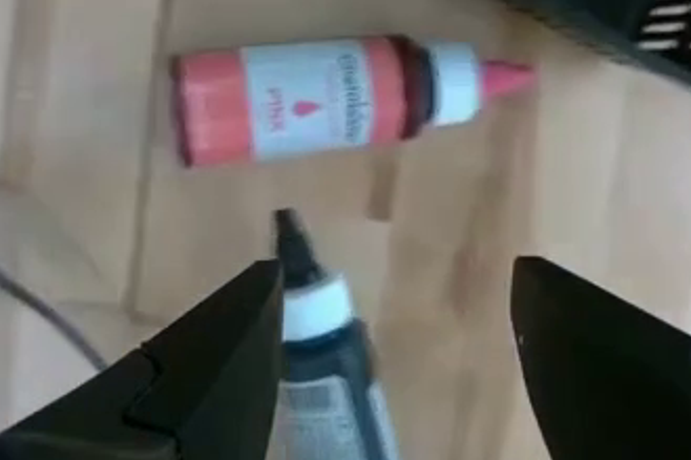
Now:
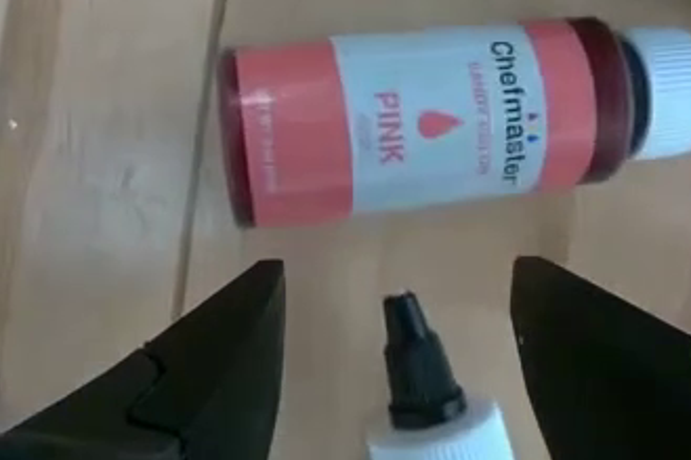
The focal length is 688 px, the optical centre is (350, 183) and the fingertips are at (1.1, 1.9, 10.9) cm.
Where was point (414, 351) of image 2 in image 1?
[291, 241]
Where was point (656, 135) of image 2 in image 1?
[444, 112]
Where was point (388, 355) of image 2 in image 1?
[276, 242]
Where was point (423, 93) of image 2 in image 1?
[296, 89]
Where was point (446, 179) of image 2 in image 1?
[311, 140]
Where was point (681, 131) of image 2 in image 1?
[459, 109]
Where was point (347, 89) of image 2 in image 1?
[250, 85]
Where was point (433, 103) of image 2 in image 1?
[303, 95]
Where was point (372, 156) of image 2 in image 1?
[266, 127]
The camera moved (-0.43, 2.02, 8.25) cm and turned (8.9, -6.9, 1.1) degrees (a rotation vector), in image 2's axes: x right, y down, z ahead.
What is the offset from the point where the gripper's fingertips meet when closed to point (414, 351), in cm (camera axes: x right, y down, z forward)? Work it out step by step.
Match in image 1: (291, 241)
Lens distortion: small
Without the rotation = (291, 241) rotated by (-8.9, 6.9, -1.1) degrees = (376, 351)
Disparity in x = 376 - 414 = -38 px
Pixels from centre = 376 - 350 = 26 px
Depth = (focal length * move right - pixels from centre * move ahead) / disparity = (688 * (-0.43) - 26 * 8.25) / (-38) = (-295.84 - 214.5) / (-38) = -510.34 / (-38) = 13.4 cm
Right of the camera = (x - centre x) * depth / focal length = (414 - 350) * 13.4 / 688 = 1.2 cm
Down from the camera = (y - centre y) * depth / focal length = (351 - 183) * 13.4 / 688 = 3.3 cm
Offset = (right, down, depth) - fingertips = (1.2, 3.3, 13.4) - (1.1, 1.9, 10.9) = (0.1, 1.4, 2.5) cm
Is that point where the fingertips would close? no
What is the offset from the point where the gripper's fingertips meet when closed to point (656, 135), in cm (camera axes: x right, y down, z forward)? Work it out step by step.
Match in image 1: (444, 112)
Lens distortion: small
Without the rotation = (444, 112) rotated by (-8.9, 6.9, -1.1) degrees = (529, 216)
Disparity in x = 529 - 656 = -127 px
Pixels from centre = 529 - 350 = 179 px
Depth = (focal length * move right - pixels from centre * move ahead) / disparity = (688 * (-0.43) - 179 * 8.25) / (-127) = (-295.84 - 1476.75) / (-127) = -1772.59 / (-127) = 14.0 cm
Right of the camera = (x - centre x) * depth / focal length = (656 - 350) * 14.0 / 688 = 6.2 cm
Down from the camera = (y - centre y) * depth / focal length = (135 - 183) * 14.0 / 688 = -1.0 cm
Offset = (right, down, depth) - fingertips = (6.2, -1.0, 14.0) - (1.1, 1.9, 10.9) = (5.1, -2.9, 3.1) cm
Is that point where the fingertips would close? no
